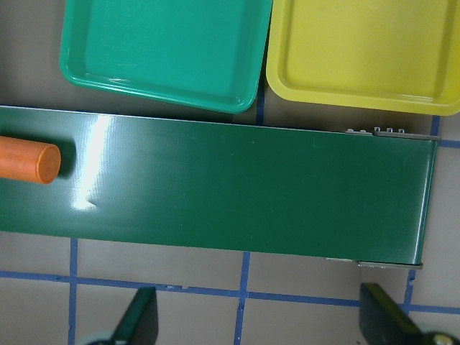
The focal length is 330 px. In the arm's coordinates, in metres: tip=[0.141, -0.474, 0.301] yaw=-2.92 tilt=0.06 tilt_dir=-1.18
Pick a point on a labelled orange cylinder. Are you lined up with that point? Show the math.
Labelled orange cylinder: pixel (27, 161)
Going straight down, the gripper lands at: (244, 210)
Error right in the picture ~ -0.234 m
Error up in the picture ~ 0.065 m
Picture right, in the arm's axes = (cos(yaw), sin(yaw)) = (cos(-2.92), sin(-2.92)) = (-0.976, -0.220)
Picture up, in the arm's axes = (-sin(yaw), cos(yaw)) = (0.220, -0.976)
Move = error right * picture right + error up * picture up = -0.234 * (-0.976, -0.220) + 0.065 * (0.220, -0.976) = (0.243, -0.012) m
New position = tip + move = (0.141, -0.474) + (0.243, -0.012) = (0.384, -0.486) m
Distance to move = sqrt(0.243**2 + (-0.012)**2) = 0.243 m
Lined up (within 0.02 m)? 0.243 >= 0.02, so no
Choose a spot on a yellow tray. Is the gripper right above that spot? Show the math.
Yellow tray: pixel (377, 54)
Going straight down, the gripper lands at: (244, 210)
Error right in the picture ~ 0.179 m
Error up in the picture ~ 0.192 m
Picture right, in the arm's axes = (cos(yaw), sin(yaw)) = (cos(-2.92), sin(-2.92)) = (-0.976, -0.220)
Picture up, in the arm's axes = (-sin(yaw), cos(yaw)) = (0.220, -0.976)
Move = error right * picture right + error up * picture up = 0.179 * (-0.976, -0.220) + 0.192 * (0.220, -0.976) = (-0.132, -0.227) m
New position = tip + move = (0.141, -0.474) + (-0.132, -0.227) = (0.009, -0.701) m
Distance to move = sqrt((-0.132)**2 + (-0.227)**2) = 0.263 m
Lined up (within 0.02 m)? 0.263 >= 0.02, so no
